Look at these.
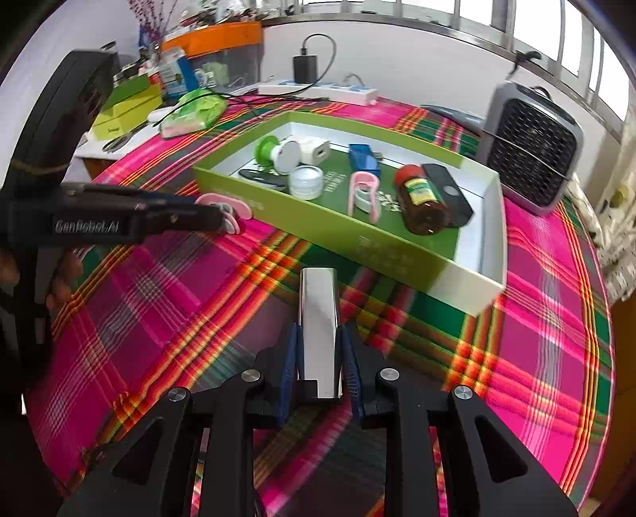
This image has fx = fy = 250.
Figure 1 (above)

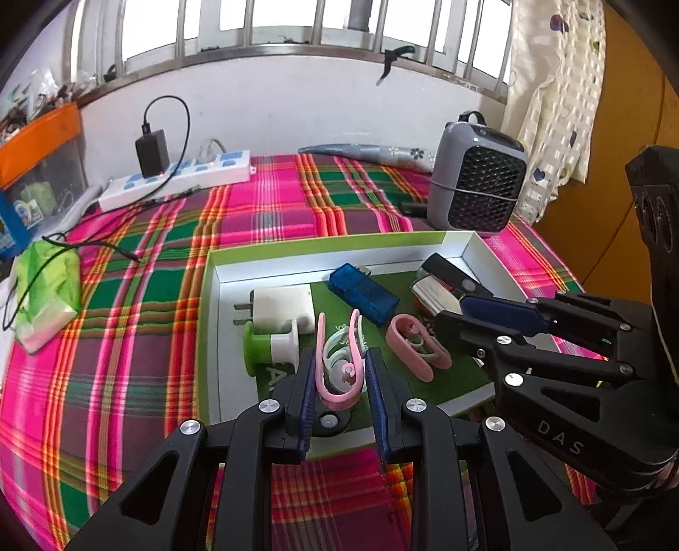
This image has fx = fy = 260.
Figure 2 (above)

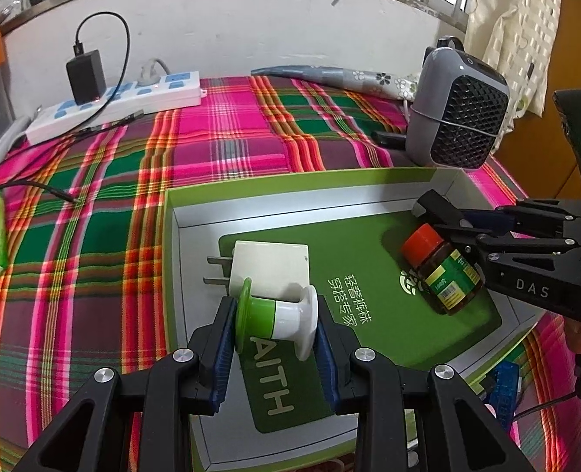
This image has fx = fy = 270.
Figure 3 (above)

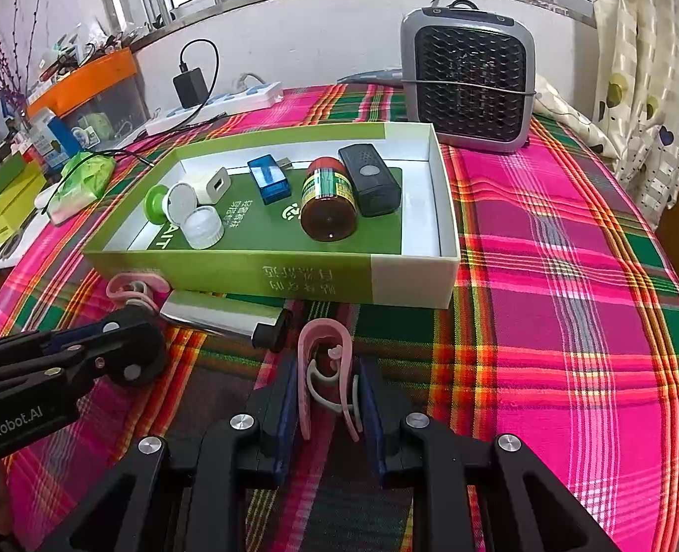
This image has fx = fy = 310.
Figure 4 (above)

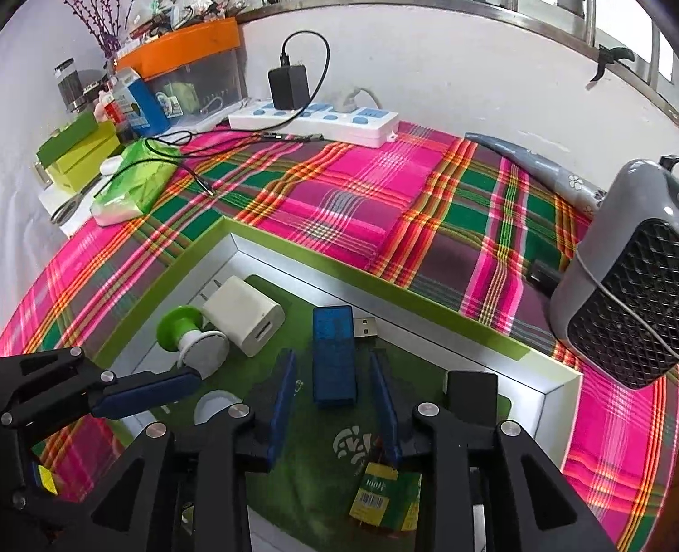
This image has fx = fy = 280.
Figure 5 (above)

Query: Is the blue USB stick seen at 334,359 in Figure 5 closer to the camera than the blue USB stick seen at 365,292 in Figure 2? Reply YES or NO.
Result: YES
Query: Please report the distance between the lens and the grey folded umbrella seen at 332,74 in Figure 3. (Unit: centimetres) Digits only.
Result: 34.7
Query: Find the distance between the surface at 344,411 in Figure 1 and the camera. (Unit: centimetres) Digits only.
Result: 10.3
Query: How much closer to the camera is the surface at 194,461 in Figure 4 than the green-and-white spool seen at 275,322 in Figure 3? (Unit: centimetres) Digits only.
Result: 4.5
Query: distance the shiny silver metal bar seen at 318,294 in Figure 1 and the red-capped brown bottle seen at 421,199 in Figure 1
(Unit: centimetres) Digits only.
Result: 9.4
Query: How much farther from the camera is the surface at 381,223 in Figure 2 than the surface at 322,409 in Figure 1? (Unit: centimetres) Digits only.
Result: 17.1
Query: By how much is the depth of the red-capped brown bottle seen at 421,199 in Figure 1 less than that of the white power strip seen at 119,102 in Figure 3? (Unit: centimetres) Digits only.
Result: 9.2
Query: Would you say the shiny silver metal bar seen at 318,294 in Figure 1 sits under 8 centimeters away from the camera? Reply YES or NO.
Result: NO
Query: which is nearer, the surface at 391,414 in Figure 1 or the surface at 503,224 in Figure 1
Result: surface at 391,414 in Figure 1
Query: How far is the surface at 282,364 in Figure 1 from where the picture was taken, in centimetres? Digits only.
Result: 8.4
